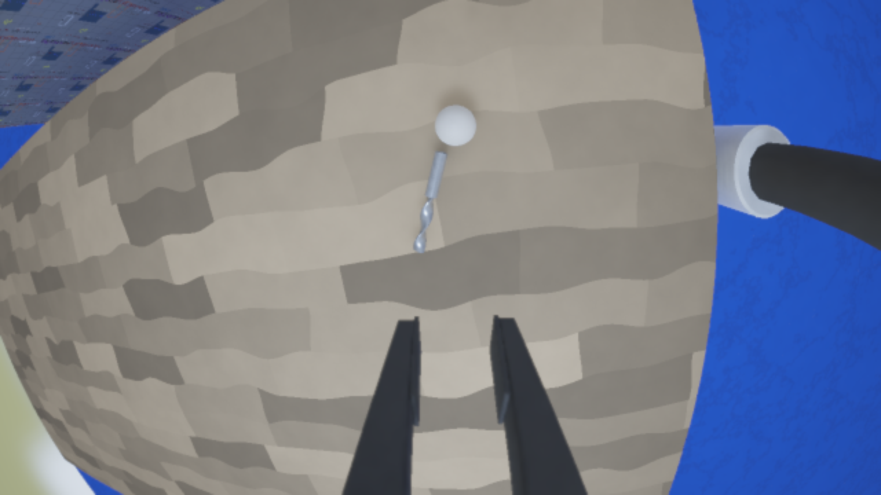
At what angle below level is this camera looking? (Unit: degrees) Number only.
73
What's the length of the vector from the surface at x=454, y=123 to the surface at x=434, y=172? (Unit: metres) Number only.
0.049
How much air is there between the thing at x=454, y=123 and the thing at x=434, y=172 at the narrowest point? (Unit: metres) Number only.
0.009
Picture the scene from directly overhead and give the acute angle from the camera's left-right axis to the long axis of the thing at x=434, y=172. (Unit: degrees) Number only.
77
